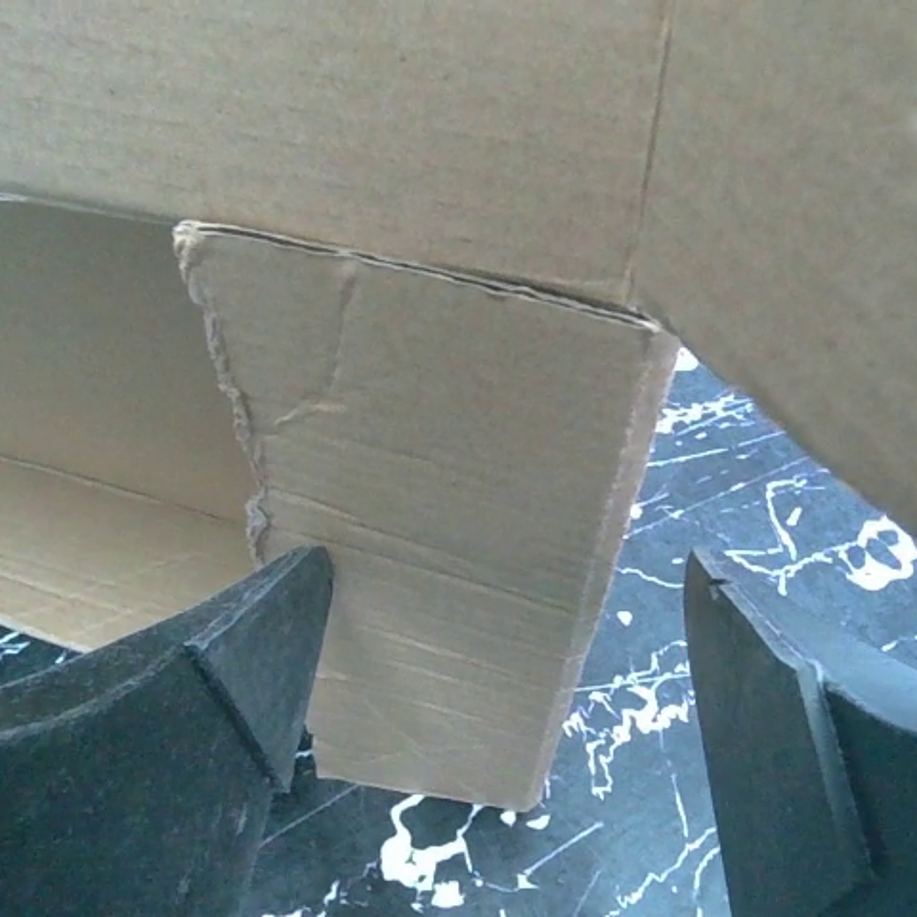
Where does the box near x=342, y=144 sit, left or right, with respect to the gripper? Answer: Left.
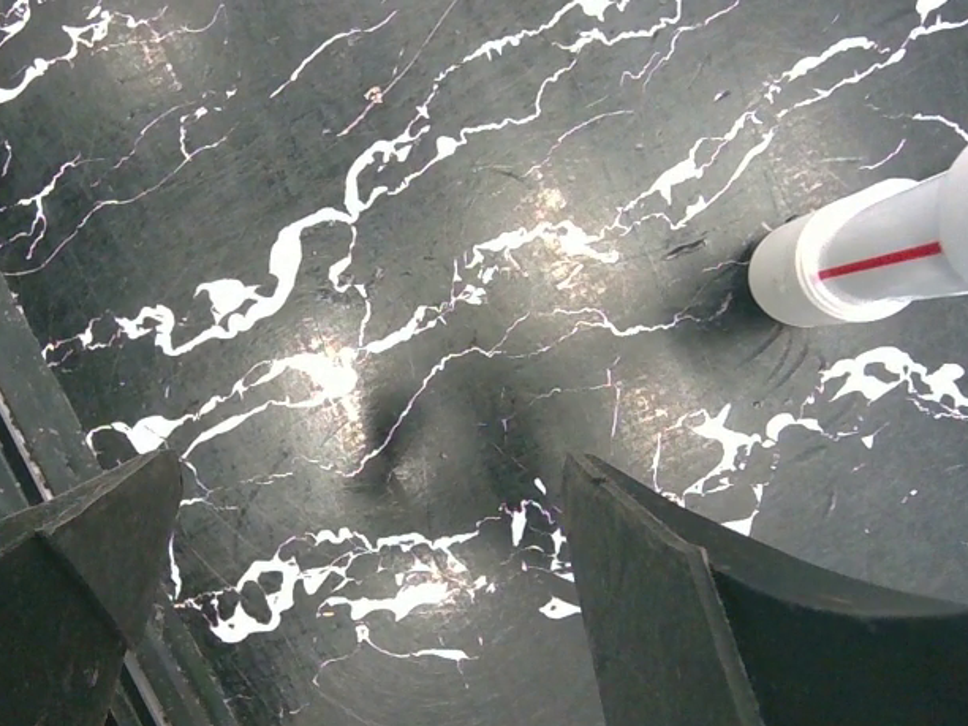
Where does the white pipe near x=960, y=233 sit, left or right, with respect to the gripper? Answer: Right.
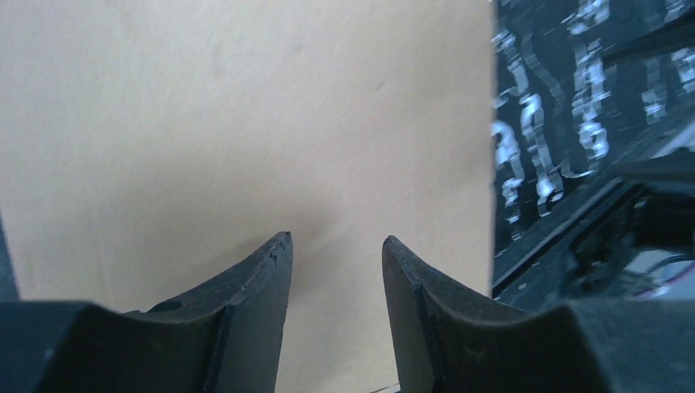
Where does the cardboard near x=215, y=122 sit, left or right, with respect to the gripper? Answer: Left.
